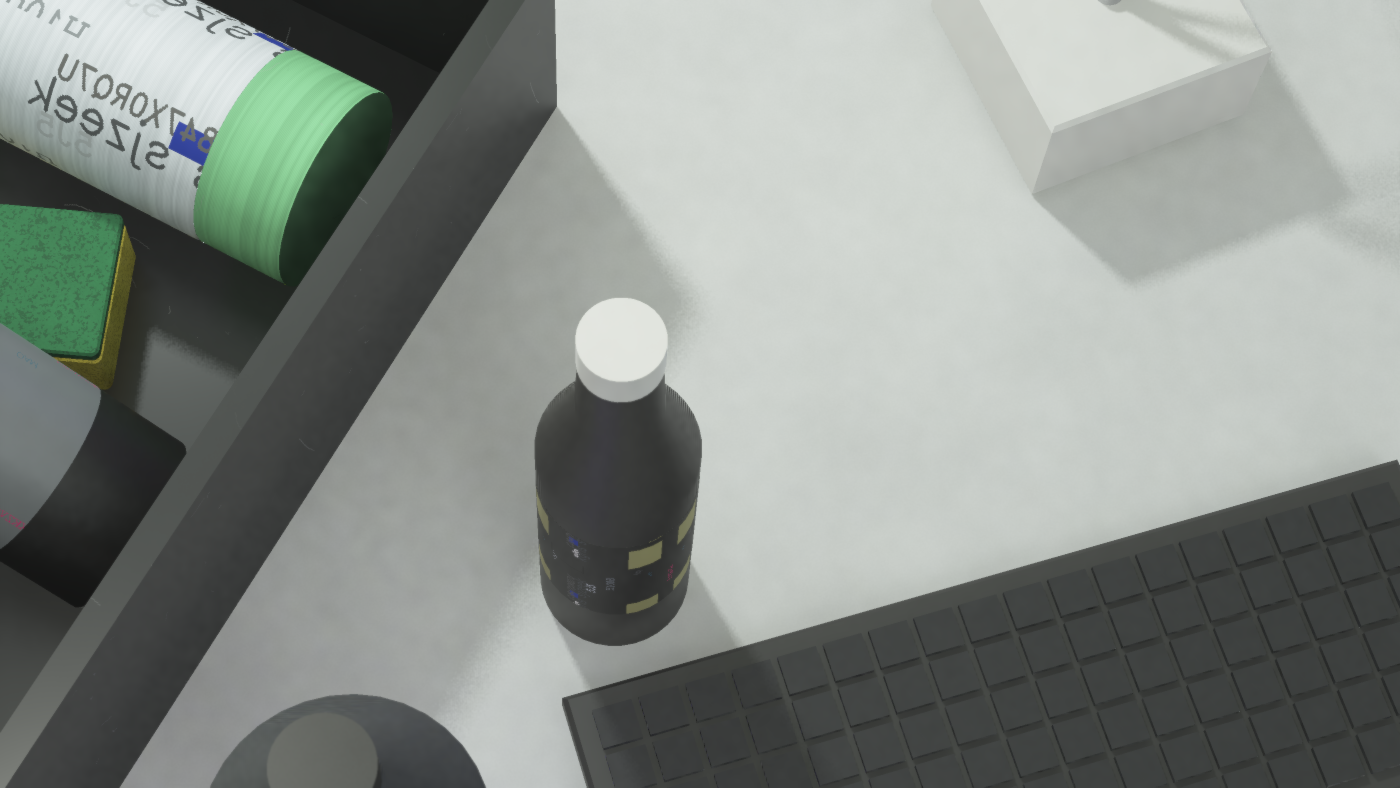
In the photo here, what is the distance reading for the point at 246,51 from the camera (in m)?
1.06

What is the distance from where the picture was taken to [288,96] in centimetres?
105.4

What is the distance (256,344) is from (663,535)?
0.24 metres

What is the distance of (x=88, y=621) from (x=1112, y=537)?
41.5 centimetres

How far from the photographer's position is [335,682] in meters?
1.05

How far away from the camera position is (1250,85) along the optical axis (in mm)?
1143

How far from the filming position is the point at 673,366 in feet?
3.65

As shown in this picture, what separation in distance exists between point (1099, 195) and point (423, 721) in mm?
473

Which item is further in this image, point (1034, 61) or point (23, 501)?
point (1034, 61)

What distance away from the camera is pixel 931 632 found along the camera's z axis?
1054mm

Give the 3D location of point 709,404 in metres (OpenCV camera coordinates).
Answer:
(0.004, 0.004, 1.107)

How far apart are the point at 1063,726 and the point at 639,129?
0.32 meters

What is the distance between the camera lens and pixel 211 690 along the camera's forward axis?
1.05m

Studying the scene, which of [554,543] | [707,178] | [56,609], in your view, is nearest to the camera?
[554,543]

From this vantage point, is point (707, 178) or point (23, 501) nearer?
point (23, 501)

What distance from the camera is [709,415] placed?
3.625ft

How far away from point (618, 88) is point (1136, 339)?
25.0 centimetres

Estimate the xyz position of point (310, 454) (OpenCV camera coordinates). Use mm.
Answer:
(-155, 24, 1061)

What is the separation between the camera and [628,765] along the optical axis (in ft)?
3.37

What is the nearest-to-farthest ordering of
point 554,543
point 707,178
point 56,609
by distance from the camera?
point 554,543 → point 56,609 → point 707,178

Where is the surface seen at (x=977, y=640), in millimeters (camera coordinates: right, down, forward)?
(110, 98, 1053)

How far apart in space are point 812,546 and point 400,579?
0.17 meters
